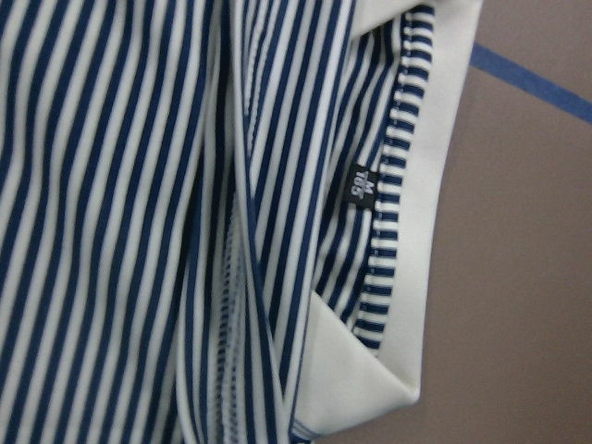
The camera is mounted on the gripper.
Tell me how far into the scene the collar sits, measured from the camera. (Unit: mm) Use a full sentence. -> The collar sits 161 mm from the camera.
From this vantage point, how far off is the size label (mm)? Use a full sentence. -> The depth at the size label is 152 mm.
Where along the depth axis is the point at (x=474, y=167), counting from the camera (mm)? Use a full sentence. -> The range from the camera to the point at (x=474, y=167) is 180 mm.
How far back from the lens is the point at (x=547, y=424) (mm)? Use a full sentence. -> The camera sees the point at (x=547, y=424) at a depth of 193 mm.
